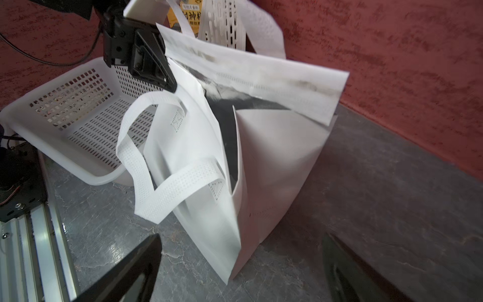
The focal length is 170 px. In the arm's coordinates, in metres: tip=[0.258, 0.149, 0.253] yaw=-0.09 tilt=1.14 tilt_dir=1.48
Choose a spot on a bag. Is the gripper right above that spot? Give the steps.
Bag: at (284, 137)
Going straight down, the gripper lands at: (239, 277)
Gap right in the image ≈ 0.036 m
Gap up in the image ≈ 0.073 m
Image right, in the arm's axes = (cos(yaw), sin(yaw)) = (cos(-0.09), sin(-0.09)) = (0.996, -0.090)
Image up, in the arm's axes = (-sin(yaw), cos(yaw)) = (0.090, 0.996)
Move = gap right × image right + gap up × image up = 0.036 × (0.996, -0.090) + 0.073 × (0.090, 0.996) = (0.042, 0.069) m
Target = tip + move = (0.258, 0.149) + (0.042, 0.069) = (0.300, 0.218) m
Length of the move = √(0.042² + 0.069²) = 0.081 m
Lined up (within 0.02 m)? 0.081 ≥ 0.02, so no
